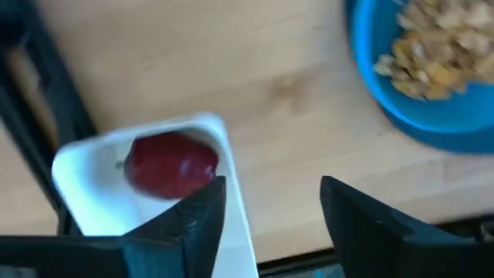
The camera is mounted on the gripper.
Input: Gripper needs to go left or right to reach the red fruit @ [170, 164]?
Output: Left
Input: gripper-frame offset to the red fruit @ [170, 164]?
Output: Left by 7.6 centimeters, down by 3.4 centimeters, forward by 9.4 centimeters
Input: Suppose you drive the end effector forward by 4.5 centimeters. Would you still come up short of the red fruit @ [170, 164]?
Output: Yes
